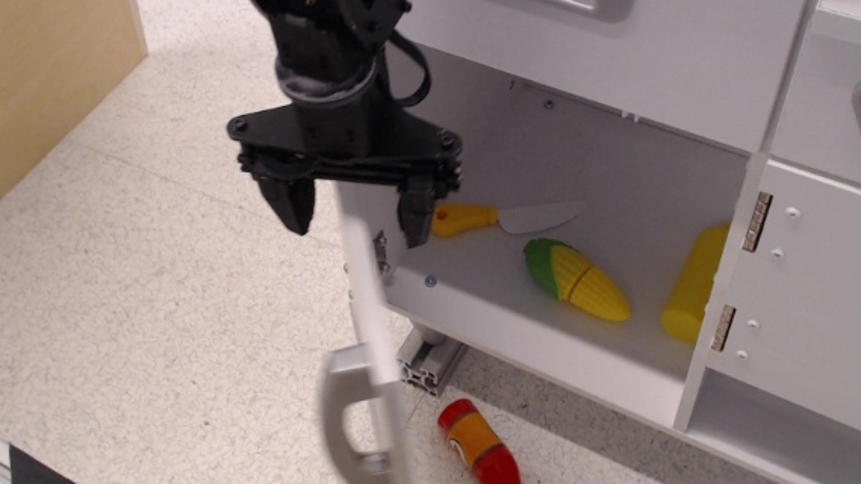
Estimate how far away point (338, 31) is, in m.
0.328
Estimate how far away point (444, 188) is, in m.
0.406
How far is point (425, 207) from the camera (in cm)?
40.4
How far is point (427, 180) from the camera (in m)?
0.397
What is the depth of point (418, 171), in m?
0.398
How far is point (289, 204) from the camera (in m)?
0.421
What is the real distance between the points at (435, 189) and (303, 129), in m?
0.066
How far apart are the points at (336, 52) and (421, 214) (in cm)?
10.1
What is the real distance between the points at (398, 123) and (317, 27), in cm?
8.2
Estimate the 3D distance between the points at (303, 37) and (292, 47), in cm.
1.0
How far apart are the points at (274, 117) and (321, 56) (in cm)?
7.4
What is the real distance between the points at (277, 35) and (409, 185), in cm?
9.3
